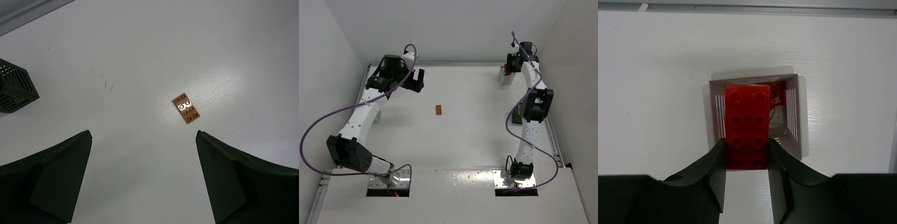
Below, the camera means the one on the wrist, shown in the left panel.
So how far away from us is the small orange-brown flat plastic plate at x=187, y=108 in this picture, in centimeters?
41
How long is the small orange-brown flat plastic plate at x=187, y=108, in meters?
0.06
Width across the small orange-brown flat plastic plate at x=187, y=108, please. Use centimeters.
3
